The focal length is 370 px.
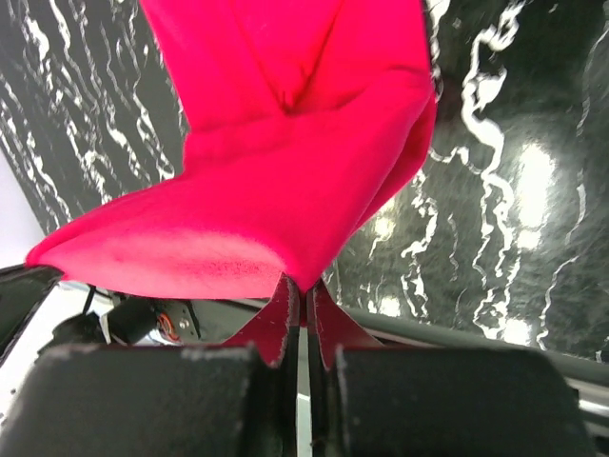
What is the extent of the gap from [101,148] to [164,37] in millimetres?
206

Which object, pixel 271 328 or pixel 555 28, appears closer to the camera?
pixel 271 328

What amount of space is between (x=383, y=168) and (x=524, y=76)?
0.11 meters

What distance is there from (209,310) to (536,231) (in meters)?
0.40

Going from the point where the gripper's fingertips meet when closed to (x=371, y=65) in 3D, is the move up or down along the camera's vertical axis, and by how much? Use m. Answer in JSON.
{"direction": "up", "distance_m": 0.130}

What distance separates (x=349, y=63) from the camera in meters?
0.25

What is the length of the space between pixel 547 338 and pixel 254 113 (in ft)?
0.96

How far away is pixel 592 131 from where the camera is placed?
8.44 inches

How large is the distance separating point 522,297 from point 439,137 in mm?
138

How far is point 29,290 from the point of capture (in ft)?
0.82

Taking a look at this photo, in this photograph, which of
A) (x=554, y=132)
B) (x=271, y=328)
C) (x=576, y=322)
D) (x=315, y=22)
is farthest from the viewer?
(x=576, y=322)

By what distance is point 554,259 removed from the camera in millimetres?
257

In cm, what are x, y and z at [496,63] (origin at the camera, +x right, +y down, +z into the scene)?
(11.3, -10.2, 22.2)

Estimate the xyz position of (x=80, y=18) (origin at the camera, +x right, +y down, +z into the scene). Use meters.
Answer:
(-0.232, -0.218, 0.374)

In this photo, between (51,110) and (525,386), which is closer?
(525,386)

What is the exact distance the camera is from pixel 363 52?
0.804ft

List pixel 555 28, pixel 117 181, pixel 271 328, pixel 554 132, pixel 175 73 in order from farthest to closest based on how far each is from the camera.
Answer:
pixel 117 181 > pixel 175 73 > pixel 554 132 > pixel 555 28 > pixel 271 328

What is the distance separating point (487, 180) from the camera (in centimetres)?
25.5

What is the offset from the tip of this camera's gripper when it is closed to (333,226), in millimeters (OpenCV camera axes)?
(12, -22, 7)

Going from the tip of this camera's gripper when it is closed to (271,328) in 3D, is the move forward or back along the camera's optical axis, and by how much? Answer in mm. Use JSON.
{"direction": "back", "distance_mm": 60}

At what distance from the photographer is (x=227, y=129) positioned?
32.5 centimetres

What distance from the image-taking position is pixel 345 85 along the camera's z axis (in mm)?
260

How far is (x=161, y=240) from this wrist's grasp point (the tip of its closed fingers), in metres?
0.09

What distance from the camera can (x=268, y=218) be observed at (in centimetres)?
16.4

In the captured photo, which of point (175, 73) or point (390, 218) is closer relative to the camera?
point (390, 218)

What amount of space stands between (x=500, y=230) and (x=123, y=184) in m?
0.43

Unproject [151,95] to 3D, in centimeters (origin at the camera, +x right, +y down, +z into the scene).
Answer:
(-15.9, -13.9, 37.5)
